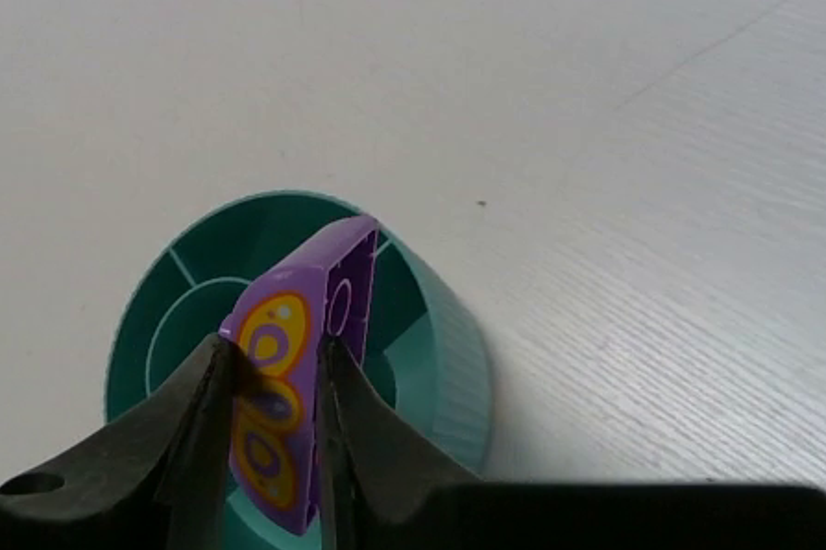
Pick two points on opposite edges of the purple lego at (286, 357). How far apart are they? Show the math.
True size ≈ 5.8 cm
Edges: (246, 491), (326, 228)
Apparent size = √((326 − 246)² + (491 − 228)²) = 275 px
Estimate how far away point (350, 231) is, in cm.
15.9
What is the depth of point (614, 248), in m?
0.317
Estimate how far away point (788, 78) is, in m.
0.303
